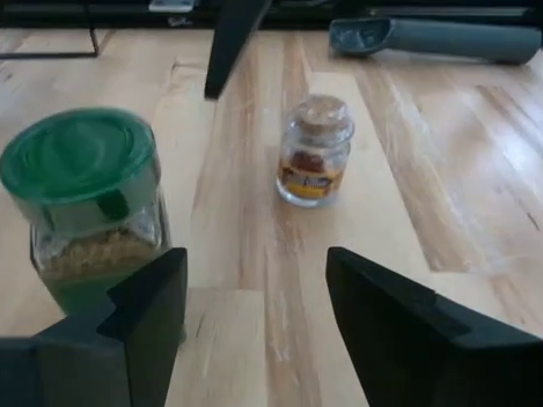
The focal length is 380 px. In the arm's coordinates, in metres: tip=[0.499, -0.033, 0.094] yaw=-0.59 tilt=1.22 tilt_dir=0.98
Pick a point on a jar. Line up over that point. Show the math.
Jar: pixel (320, 131)
Spot straight below the gripper: (255, 391)
Error right in the image ≈ 0.040 m
Error up in the image ≈ 0.111 m
Image right, in the arm's axes = (cos(yaw), sin(yaw)) = (cos(-0.59), sin(-0.59)) = (0.831, -0.556)
Image up, in the arm's axes = (-sin(yaw), cos(yaw)) = (0.556, 0.831)
Move = error right · image right + error up · image up = 0.040 · (0.831, -0.556) + 0.111 · (0.556, 0.831) = (0.095, 0.070) m
Goal = tip + move = (0.499, -0.033) + (0.095, 0.070) = (0.594, 0.037) m
Length of the move = √(0.095² + 0.070²) = 0.118 m
Already lined up (within 0.02 m)? 0.118 ≥ 0.02, so no
